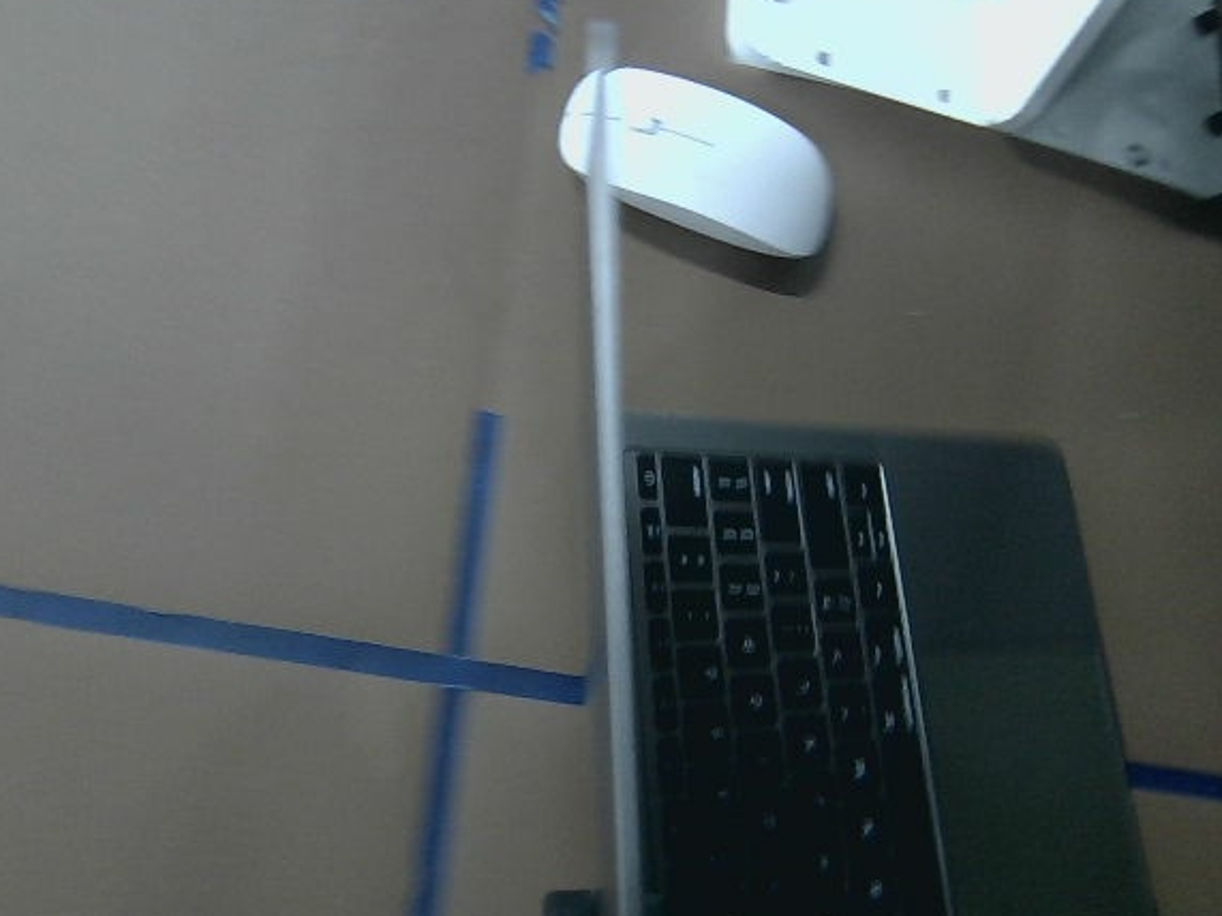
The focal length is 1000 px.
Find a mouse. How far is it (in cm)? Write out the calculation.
Location: (703, 159)
Opposite edges: (691, 230), (736, 96)
Size in the image = sqrt((736 - 691)^2 + (230 - 96)^2) = 141 px
Physical size: about 5.7 cm
Depth = focal length * physical size / size in the image = 1000 * 5.7 / 141 = 40.4 cm
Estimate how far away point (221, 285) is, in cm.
34.6
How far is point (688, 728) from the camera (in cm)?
32.0
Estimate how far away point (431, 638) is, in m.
0.33
